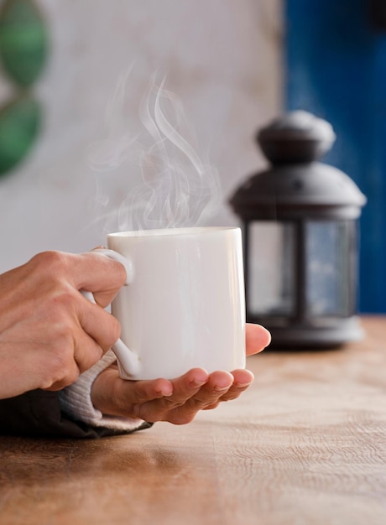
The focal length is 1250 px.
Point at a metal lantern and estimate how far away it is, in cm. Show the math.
Position in the image: (300, 238)
Edge pixels: (292, 112), (309, 347)
Apparent span = √((309 - 292)² + (347 - 112)²) = 236 px
Actual span ≈ 23.6 cm
Distance from the camera = focal length × actual span / apparent span = 1250 × 23.6 / 236 = 125.0 cm
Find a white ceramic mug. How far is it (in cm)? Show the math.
Position in the image: (179, 301)
Edge pixels: (169, 378), (186, 229)
Apparent span = √((186 - 169)² + (378 - 229)²) = 150 px
Actual span ≈ 8.6 cm
Distance from the camera = focal length × actual span / apparent span = 1250 × 8.6 / 150 = 71.7 cm
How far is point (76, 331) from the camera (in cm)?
70.7
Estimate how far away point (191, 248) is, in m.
0.708
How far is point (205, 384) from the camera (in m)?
0.719
